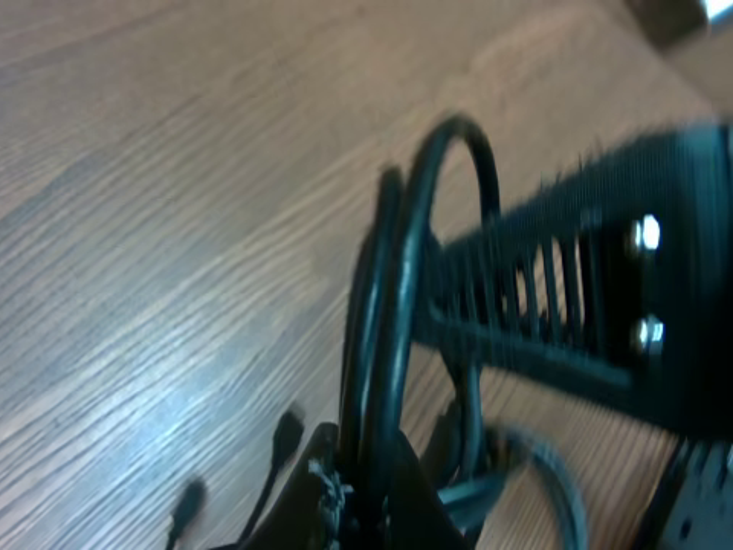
Prompt: need distance the spot at (x=329, y=191) to the spot at (x=125, y=291)
Measure in inches. A rough figure will do. Use a full sentence.
Response: The Euclidean distance from the spot at (x=329, y=191) to the spot at (x=125, y=291) measures 7in.

Prompt: Is the spot at (x=213, y=255) or is the spot at (x=55, y=451) the farther one from the camera? Use a full sentence.
Response: Of the spot at (x=213, y=255) and the spot at (x=55, y=451), the one farther from the camera is the spot at (x=213, y=255).

Prompt: Distance from camera to the spot at (x=125, y=326): does it exceed 18in? Reply YES or NO.
Response: NO

Prompt: Let me check the distance from the spot at (x=125, y=326) to the spot at (x=55, y=451). Measure in inches. A rough figure will do. Use a full sentence.
Response: The segment joining the spot at (x=125, y=326) and the spot at (x=55, y=451) has a length of 3in.

Prompt: Find which of the spot at (x=329, y=191) and the spot at (x=125, y=291) lies farther from the camera. Use a full sentence.
Response: From the camera's viewpoint, the farther of the spot at (x=329, y=191) and the spot at (x=125, y=291) is the spot at (x=329, y=191).

Prompt: distance camera the spot at (x=188, y=375)
Measure in inches. A rough figure will do. Use a full sentence.
Response: The range from the camera to the spot at (x=188, y=375) is 13in.

Prompt: I'd like the distance from the camera to the spot at (x=724, y=184). Measure in inches. A rough figure will do. Use a full sentence.
Response: Looking through the camera, the spot at (x=724, y=184) is about 4in away.

Prompt: What is the distance between the spot at (x=213, y=255) and the spot at (x=188, y=375), measured point to point, in inches? A rough figure will do. Use a full sentence.
Response: The 3D distance between the spot at (x=213, y=255) and the spot at (x=188, y=375) comes to 3in.

